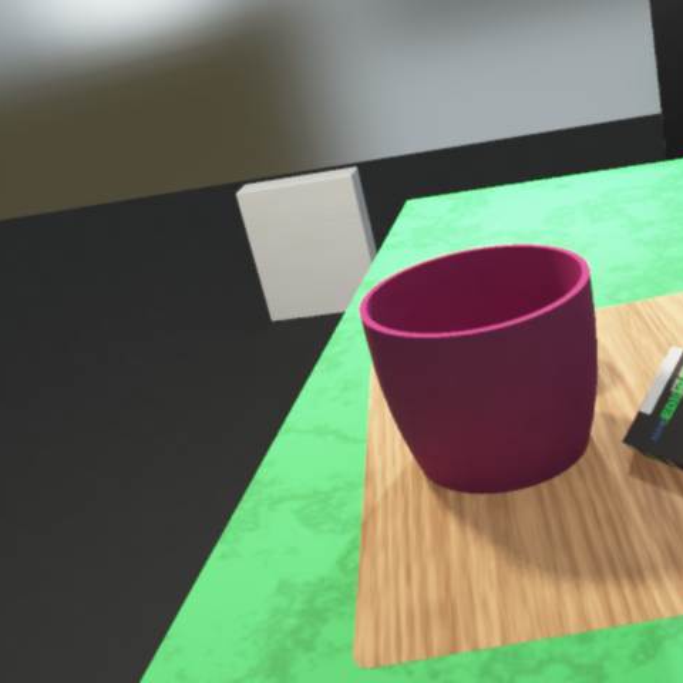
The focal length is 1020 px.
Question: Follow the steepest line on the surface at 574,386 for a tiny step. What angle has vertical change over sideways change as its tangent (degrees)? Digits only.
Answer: 83

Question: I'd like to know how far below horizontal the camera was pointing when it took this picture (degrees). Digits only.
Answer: 22

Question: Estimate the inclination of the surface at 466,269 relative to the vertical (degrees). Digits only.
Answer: 1

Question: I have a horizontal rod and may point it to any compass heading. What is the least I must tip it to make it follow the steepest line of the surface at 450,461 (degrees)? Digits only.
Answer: 77

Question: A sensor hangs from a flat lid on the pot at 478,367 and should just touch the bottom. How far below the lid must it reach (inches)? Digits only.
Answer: 4.5

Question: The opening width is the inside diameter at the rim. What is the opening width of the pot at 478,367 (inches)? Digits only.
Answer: 5.5

